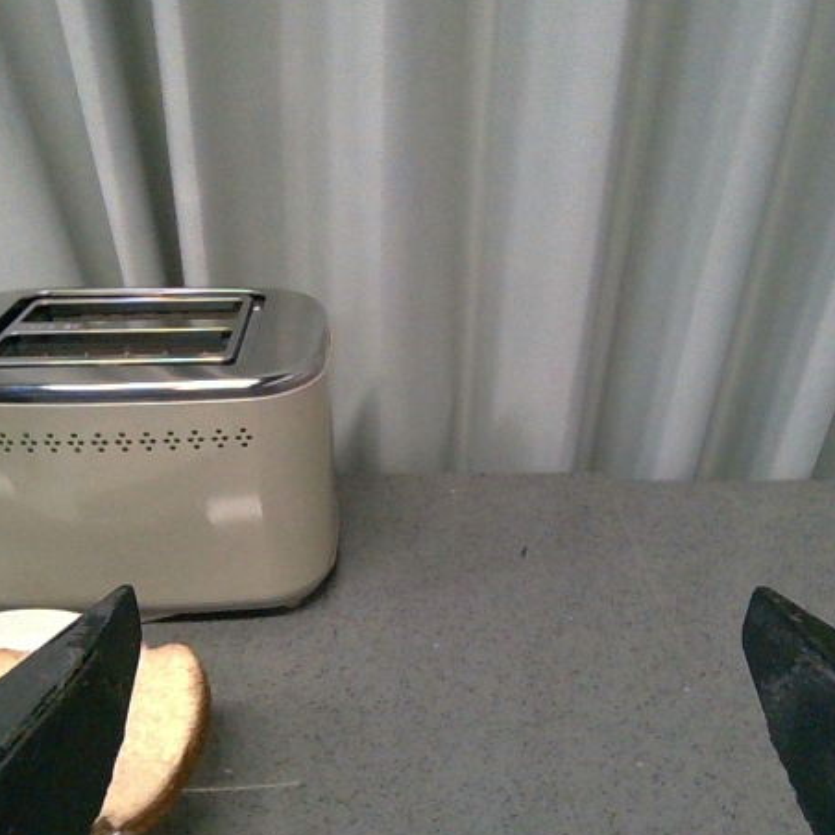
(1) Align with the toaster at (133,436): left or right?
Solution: left
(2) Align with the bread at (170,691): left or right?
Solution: left
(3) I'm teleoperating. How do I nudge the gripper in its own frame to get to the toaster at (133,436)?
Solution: 13.8 cm left, 13.2 cm down, 27.7 cm forward
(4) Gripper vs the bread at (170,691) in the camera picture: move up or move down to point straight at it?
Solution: down
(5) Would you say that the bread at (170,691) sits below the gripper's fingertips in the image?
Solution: yes
